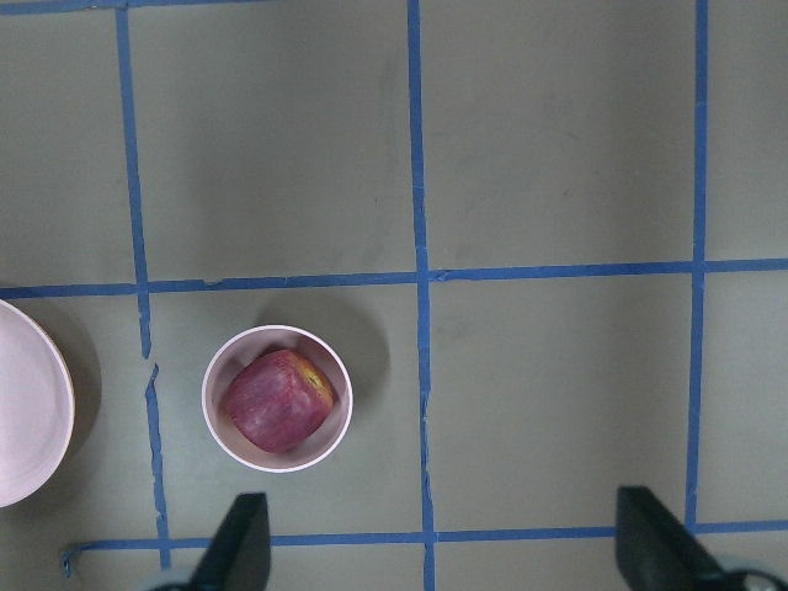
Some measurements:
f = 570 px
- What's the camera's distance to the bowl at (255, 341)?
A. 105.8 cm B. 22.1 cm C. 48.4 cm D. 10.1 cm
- C
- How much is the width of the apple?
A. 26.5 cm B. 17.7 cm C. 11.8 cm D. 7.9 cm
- D
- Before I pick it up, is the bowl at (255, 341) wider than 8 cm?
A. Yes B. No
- A
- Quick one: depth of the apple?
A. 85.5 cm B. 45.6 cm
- B
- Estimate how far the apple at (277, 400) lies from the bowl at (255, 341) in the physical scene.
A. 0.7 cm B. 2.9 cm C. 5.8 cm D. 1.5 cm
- C
